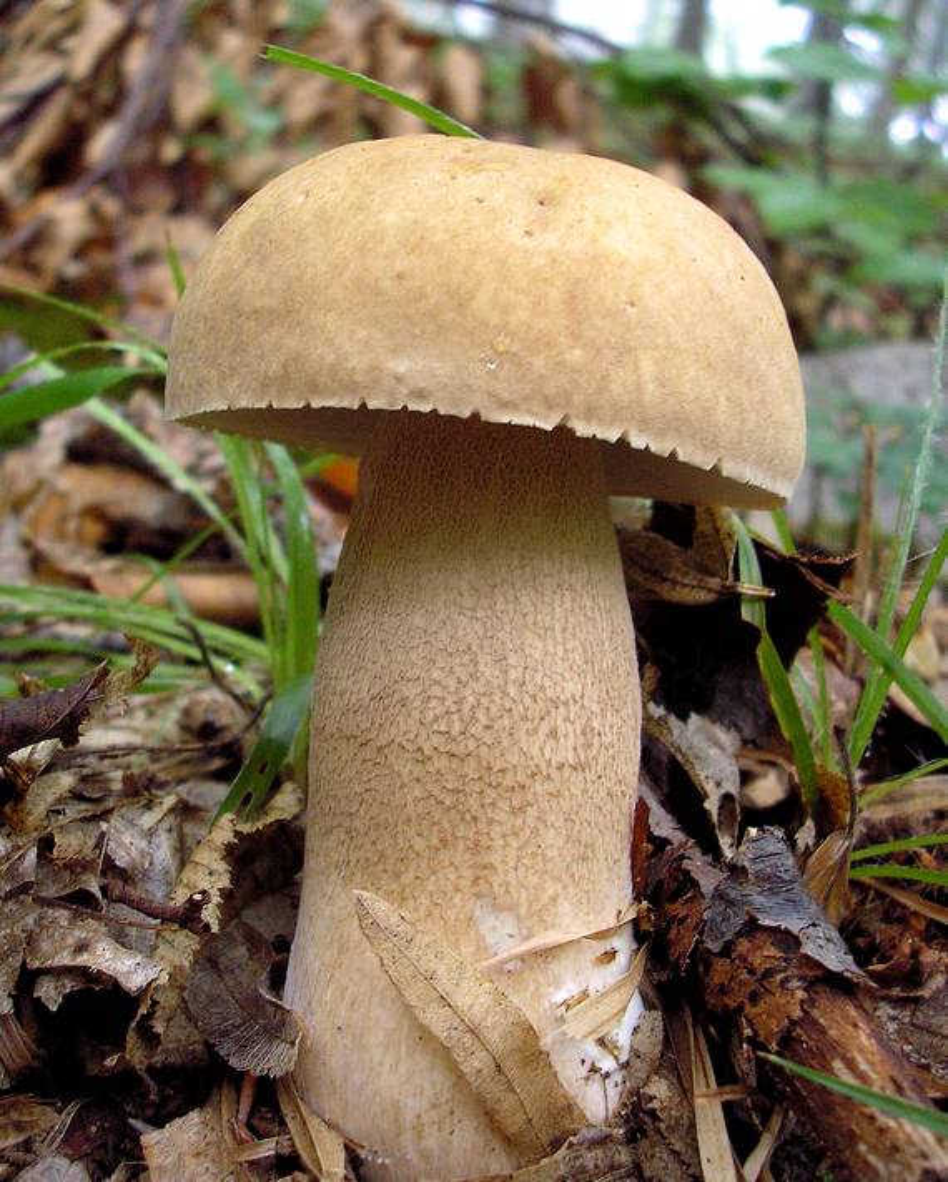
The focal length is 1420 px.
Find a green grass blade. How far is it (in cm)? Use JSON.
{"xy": [777, 674], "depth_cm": 26.6}
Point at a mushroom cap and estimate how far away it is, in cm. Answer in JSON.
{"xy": [498, 315], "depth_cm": 20.9}
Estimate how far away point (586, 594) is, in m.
0.25
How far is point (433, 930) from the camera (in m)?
0.24
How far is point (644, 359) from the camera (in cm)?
21.3
